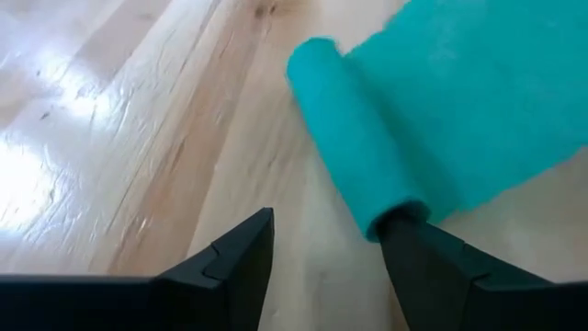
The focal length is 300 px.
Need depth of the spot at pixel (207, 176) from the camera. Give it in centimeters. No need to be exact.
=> 14 cm
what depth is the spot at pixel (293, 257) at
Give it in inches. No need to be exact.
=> 5 in
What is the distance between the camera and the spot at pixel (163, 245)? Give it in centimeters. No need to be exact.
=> 12 cm
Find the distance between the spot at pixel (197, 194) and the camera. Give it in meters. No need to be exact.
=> 0.14 m
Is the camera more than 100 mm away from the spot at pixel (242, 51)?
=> yes
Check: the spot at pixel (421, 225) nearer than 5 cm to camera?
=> no
